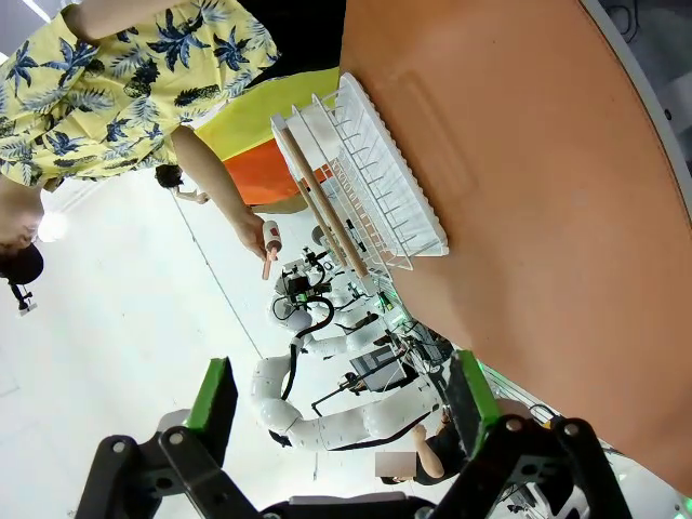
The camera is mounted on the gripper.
> So how far away from us is point (639, 469) in this picture?
Approx. 40.7 cm.
> how far away is point (229, 280) from the camera in this shot
Approx. 413.5 cm.
> What's the camera's distance to point (607, 50)?
Approx. 15.4 cm.
